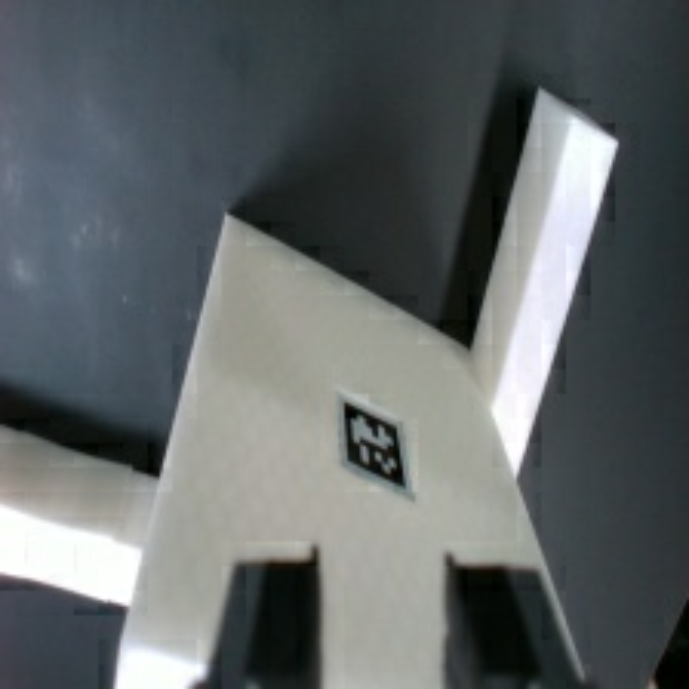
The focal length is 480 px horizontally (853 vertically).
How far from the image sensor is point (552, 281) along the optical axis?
0.645 ft

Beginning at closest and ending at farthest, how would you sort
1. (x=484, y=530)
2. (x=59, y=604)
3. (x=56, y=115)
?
1. (x=484, y=530)
2. (x=56, y=115)
3. (x=59, y=604)

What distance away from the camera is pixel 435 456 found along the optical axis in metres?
0.166

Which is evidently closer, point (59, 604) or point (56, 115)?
point (56, 115)

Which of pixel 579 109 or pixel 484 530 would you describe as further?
pixel 579 109

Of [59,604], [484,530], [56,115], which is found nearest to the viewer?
[484,530]

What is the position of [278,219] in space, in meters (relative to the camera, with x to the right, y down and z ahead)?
(-0.031, -0.029, 0.213)

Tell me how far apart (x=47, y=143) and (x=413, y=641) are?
0.180 m

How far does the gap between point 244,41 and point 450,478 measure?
0.123 m

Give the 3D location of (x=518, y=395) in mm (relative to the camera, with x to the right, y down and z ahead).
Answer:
(72, 14, 209)

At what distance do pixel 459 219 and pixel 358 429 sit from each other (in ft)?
0.297

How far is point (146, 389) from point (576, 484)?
8.72 inches

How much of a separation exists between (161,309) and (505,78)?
160mm

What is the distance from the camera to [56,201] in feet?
0.667

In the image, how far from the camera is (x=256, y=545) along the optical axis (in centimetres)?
11.8

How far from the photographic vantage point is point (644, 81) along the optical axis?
0.687 ft

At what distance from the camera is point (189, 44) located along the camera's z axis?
0.192 m

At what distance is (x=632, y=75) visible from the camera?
0.208 meters

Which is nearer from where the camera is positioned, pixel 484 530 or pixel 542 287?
pixel 484 530

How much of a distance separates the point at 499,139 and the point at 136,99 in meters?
0.151

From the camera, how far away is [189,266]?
0.705 feet

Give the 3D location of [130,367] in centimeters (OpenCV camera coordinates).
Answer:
(-10.1, 0.7, 22.5)

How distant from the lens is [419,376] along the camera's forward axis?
19.5 centimetres
